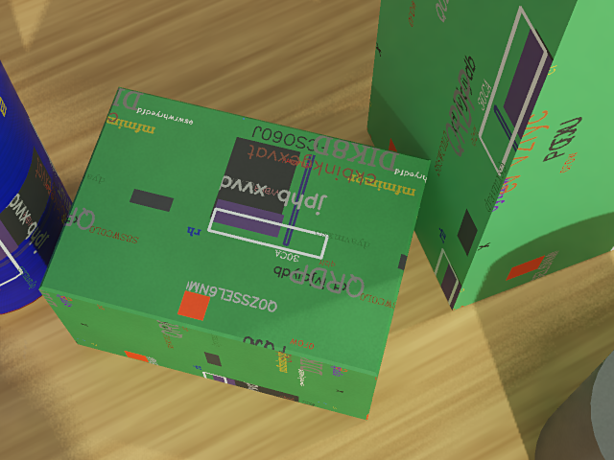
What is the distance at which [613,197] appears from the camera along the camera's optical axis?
0.272 m

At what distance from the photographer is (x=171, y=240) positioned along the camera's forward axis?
268mm

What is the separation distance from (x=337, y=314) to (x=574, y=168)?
6.9 centimetres

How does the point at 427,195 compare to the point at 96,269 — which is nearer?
the point at 96,269

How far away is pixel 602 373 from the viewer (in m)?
0.240

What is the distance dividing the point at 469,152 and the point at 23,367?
0.151 meters

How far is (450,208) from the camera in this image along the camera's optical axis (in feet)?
0.909

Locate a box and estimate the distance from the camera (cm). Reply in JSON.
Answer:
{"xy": [237, 250], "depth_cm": 26.7}

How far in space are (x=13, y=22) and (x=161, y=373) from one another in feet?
0.457

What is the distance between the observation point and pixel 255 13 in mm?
357

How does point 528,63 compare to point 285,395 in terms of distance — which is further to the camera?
point 285,395

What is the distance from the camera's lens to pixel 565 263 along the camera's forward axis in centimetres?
31.3

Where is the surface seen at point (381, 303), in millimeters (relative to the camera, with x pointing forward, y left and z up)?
(261, -19, -19)

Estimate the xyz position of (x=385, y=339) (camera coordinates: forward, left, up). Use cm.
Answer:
(25.8, -2.0, -2.8)

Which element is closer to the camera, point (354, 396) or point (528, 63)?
point (528, 63)

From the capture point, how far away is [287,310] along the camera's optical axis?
0.855 ft

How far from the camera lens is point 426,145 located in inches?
10.95
